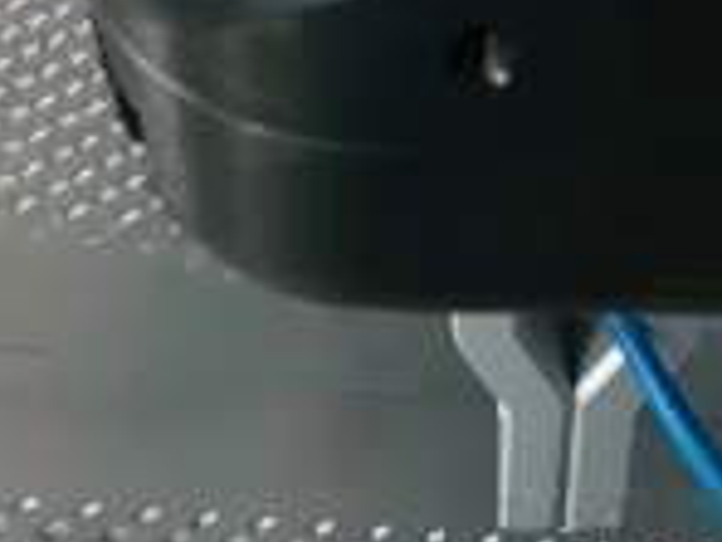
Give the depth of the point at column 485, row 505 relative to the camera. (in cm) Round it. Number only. 53
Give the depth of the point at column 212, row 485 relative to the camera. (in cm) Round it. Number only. 52
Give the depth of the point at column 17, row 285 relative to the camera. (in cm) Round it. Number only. 57
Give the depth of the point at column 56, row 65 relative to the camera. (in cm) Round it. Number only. 65
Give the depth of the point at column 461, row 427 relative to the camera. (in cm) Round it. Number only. 55
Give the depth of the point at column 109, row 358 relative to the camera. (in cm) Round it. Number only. 55
